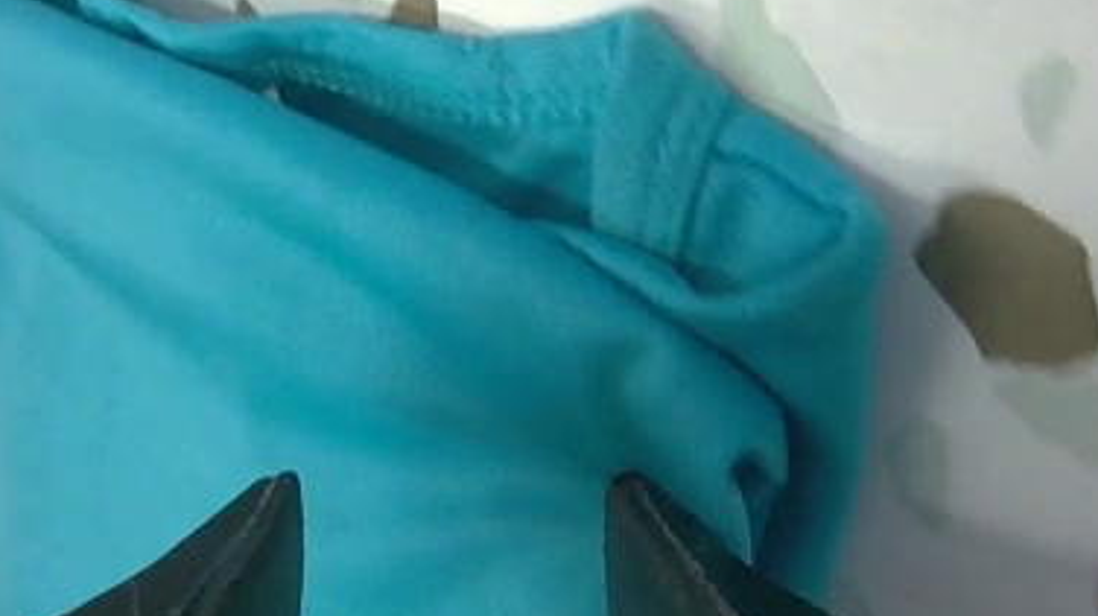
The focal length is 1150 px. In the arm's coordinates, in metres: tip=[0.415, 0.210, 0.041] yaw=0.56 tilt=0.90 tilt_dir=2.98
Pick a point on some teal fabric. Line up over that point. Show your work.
Teal fabric: at (468, 278)
Spot straight below the gripper: (528, 471)
Gap right in the image ≈ -0.006 m
Gap up in the image ≈ 0.028 m
Image right, in the arm's axes = (cos(yaw), sin(yaw)) = (cos(0.56), sin(0.56)) = (0.847, 0.531)
Image up, in the arm's axes = (-sin(yaw), cos(yaw)) = (-0.531, 0.847)
Move = gap right * image right + gap up * image up = -0.006 * (0.847, 0.531) + 0.028 * (-0.531, 0.847) = (-0.020, 0.021) m
Goal = tip + move = (0.415, 0.210) + (-0.020, 0.021) = (0.395, 0.231) m
Distance to move = sqrt((-0.020)^2 + 0.021^2) = 0.029 m
Lined up already (within 0.02 m)? 0.029 >= 0.02, so no
